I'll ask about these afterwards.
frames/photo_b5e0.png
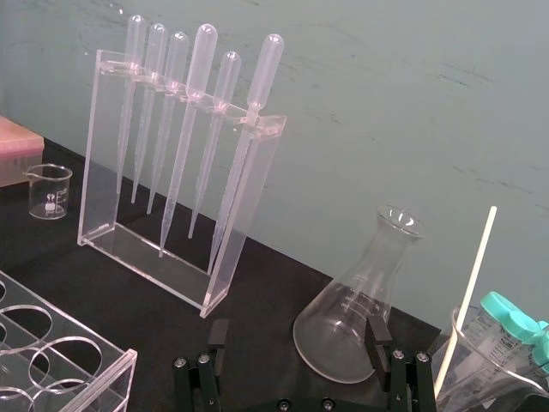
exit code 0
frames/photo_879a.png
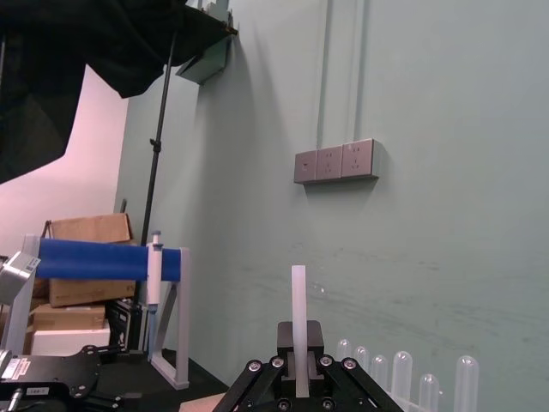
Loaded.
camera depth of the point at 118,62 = 119.0 cm.
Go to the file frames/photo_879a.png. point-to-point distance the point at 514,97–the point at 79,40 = 126.5 cm.
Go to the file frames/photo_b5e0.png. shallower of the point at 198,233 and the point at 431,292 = The point at 198,233.
